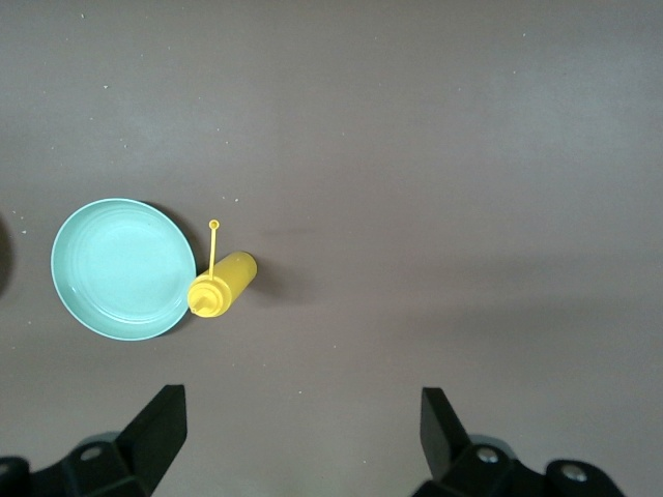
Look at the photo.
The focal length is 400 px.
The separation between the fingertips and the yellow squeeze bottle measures 27.5 cm.
